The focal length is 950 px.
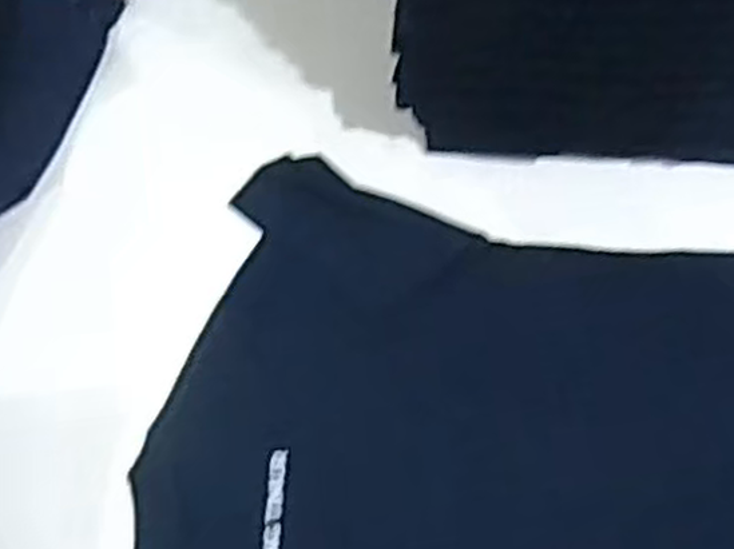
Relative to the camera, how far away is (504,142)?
29.18 inches

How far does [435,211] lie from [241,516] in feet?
0.839

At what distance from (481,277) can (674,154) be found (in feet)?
0.622

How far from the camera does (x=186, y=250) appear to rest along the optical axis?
755mm

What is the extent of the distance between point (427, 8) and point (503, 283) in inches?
8.35

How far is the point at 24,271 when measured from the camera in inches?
30.81

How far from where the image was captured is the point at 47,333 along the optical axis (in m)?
0.756

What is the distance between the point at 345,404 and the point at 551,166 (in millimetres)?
245

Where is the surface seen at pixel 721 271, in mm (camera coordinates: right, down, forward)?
(283, -1, 724)

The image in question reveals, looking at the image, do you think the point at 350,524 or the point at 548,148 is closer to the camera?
the point at 350,524

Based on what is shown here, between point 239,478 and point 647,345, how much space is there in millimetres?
311

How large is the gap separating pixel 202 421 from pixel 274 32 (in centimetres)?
34.1

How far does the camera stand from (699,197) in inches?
28.68

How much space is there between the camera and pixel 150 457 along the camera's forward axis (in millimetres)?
698

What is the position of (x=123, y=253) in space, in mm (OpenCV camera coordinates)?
(-182, -19, 768)

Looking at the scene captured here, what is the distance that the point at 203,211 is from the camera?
767 millimetres

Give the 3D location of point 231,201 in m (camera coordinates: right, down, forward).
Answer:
(-0.102, -0.060, 0.766)

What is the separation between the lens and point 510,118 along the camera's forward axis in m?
0.723

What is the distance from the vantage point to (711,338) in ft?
2.344
